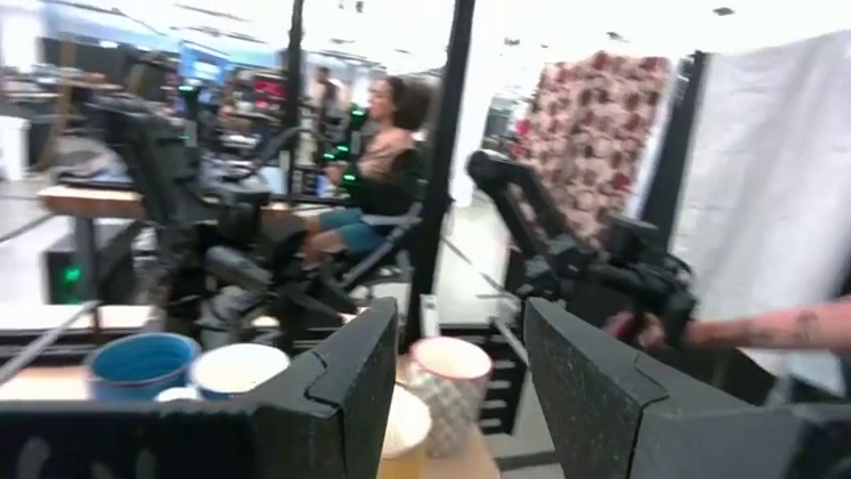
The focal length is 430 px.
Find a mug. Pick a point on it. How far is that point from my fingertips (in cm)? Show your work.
Where the fingertips would meet: at (468, 318), depth ≈ 11.0 cm
Mug: at (237, 366), depth ≈ 39.0 cm
Ahead = object depth − fingertip depth = 39.0 − 11.0 = 28.0 cm
Right of the fingertips ≈ -18.4 cm
Down from the fingertips ≈ 9.3 cm
Distance = √(ahead² + right² + down²) = √(28.0² + (-18.4)² + 9.3²) = 34.8 cm
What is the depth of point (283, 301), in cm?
47.8
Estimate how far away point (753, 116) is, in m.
1.891
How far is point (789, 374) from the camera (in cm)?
109.8
